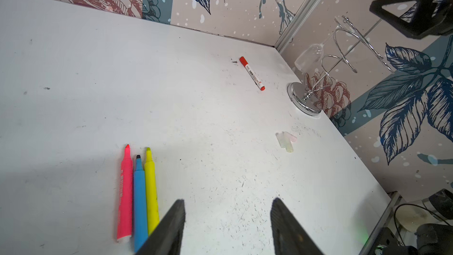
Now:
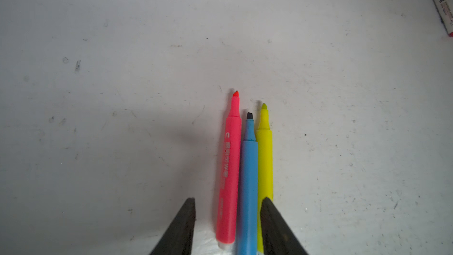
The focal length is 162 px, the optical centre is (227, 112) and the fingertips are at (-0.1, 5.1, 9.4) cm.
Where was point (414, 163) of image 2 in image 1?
[250, 158]
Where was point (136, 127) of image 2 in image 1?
[48, 185]
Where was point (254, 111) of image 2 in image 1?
[142, 154]
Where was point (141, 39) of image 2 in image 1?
[51, 127]
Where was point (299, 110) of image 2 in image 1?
[174, 146]
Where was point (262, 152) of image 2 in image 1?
[148, 175]
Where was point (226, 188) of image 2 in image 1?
[122, 203]
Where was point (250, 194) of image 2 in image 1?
[141, 203]
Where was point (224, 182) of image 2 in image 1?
[120, 200]
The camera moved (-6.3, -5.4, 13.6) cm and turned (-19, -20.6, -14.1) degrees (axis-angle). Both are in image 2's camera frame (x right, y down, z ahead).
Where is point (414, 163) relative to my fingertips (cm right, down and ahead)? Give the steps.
Same point in image 1: (250, 158)
Lens distortion: small
Without the rotation = (250, 158) rotated by (19, 20.6, 14.1) degrees = (306, 117)
Disparity in x = 306 - 414 = -108 px
Pixels from centre = 306 - 227 = 79 px
Depth = (focal length * move right - pixels from centre * move ahead) / disparity = (162 * (-6.3) - 79 * 13.6) / (-108) = (-1020.6 - 1074.4) / (-108) = -2095 / (-108) = 19.4 cm
Right of the camera: about 22.4 cm
Down from the camera: about 5.7 cm
Offset = (right, down, depth) - fingertips = (22.4, 5.7, 19.4) - (-0.1, 5.1, 9.4) = (22.5, 0.6, 10.0) cm
Is that point where the fingertips would close? no
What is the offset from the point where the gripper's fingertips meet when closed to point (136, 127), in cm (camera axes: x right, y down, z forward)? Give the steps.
Same point in image 1: (48, 185)
Lens distortion: small, but non-square pixels can throw off triangulation
Depth by eye: about 13.9 cm
Right of the camera = (x - centre x) * depth / focal length = (136 - 227) * 13.9 / 162 = -7.8 cm
Down from the camera = (y - centre y) * depth / focal length = (127 - 112) * 13.9 / 162 = 1.3 cm
Offset = (right, down, depth) - fingertips = (-7.8, 1.3, 13.9) - (-0.1, 5.1, 9.4) = (-7.7, -3.8, 4.5) cm
Is that point where the fingertips would close? no
